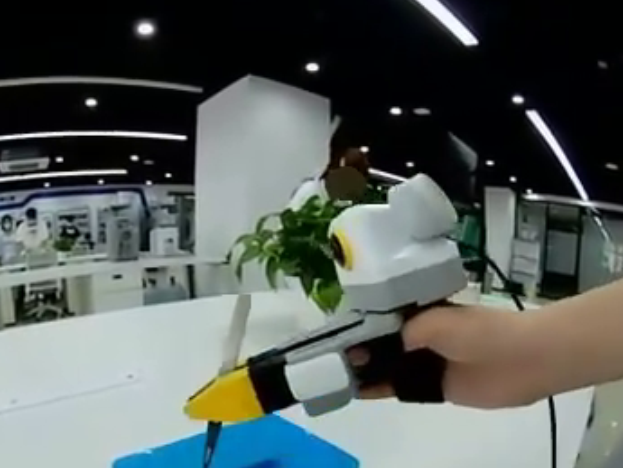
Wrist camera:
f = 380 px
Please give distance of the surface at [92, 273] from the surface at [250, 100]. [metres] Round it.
1.9 m
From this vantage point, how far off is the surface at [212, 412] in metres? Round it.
0.2 m
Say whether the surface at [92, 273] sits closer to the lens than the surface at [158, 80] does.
yes
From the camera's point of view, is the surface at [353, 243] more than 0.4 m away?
no
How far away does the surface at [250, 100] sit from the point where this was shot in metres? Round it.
3.1 m
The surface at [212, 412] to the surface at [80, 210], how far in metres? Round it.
5.5 m
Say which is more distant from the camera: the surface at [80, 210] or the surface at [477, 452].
the surface at [80, 210]
